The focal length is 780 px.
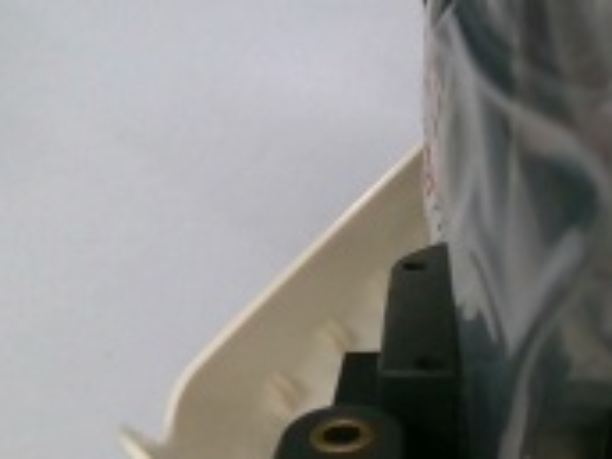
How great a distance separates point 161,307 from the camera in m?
0.308

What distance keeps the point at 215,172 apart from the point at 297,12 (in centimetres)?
9.5

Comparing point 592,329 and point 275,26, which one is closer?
point 592,329

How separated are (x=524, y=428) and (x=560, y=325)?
0.012m

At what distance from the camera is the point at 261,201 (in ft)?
1.065

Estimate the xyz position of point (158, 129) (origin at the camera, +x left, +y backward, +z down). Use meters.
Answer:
(0.061, -0.354, -0.043)

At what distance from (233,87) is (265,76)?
0.049 ft

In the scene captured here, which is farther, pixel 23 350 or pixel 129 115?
pixel 129 115

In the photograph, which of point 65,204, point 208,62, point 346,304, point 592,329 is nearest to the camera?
point 592,329

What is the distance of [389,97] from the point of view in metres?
0.339

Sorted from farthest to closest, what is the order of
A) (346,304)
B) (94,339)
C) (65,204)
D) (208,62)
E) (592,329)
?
(208,62) > (65,204) > (94,339) > (346,304) > (592,329)

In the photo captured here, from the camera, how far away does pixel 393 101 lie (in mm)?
338

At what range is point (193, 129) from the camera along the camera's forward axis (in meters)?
0.351

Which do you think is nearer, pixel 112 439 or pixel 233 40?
pixel 112 439

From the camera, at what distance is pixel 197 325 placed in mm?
301

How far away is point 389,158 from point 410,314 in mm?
238

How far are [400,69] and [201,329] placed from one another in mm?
144

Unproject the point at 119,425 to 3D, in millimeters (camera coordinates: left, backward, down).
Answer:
(64, -286, 69)

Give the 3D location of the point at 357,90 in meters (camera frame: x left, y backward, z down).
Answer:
(-0.024, -0.346, -0.061)

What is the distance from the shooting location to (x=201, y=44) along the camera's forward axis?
0.377 metres

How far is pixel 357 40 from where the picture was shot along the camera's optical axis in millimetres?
361

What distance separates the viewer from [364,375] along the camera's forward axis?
0.297 feet

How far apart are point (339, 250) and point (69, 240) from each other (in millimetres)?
132
